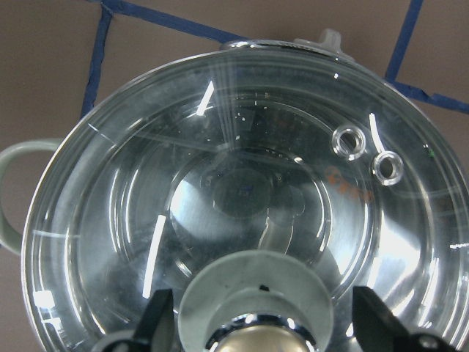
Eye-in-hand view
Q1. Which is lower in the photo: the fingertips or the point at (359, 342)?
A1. the point at (359, 342)

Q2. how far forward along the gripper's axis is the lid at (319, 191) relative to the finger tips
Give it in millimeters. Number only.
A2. 114

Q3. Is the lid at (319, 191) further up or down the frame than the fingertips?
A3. up

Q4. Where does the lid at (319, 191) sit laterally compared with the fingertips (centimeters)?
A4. right: 5.4

